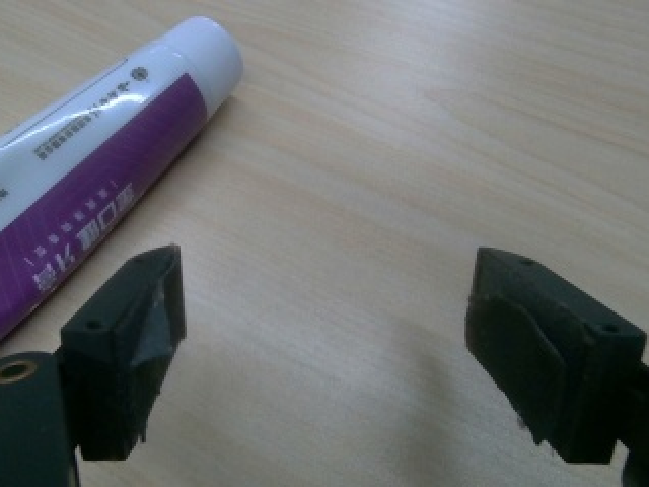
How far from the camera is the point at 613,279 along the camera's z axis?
0.460 ft

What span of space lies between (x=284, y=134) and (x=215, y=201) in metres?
0.037

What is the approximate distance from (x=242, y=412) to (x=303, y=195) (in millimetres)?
69

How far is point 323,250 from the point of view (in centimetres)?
13.6

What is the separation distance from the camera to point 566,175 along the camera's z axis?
159 mm

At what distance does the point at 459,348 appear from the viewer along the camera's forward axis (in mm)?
125

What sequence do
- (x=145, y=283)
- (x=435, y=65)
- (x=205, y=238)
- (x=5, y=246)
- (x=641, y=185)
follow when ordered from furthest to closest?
(x=435, y=65)
(x=641, y=185)
(x=205, y=238)
(x=5, y=246)
(x=145, y=283)

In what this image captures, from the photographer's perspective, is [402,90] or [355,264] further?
[402,90]

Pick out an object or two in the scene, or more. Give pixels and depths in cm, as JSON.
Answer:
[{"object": "glossy plastic tube", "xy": [39, 191], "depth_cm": 10.7}]

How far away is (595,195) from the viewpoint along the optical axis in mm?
155

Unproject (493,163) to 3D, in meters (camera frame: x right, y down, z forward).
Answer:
(0.058, -0.028, 0.158)

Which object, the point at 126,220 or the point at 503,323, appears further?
the point at 126,220

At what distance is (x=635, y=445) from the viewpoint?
0.066m

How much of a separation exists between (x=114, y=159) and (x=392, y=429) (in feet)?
0.340

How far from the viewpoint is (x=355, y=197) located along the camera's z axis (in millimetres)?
146

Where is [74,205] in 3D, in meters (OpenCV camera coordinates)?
(-0.067, -0.010, 0.112)

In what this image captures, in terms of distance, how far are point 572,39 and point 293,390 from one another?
18.7cm

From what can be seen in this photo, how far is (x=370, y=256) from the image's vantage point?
136mm
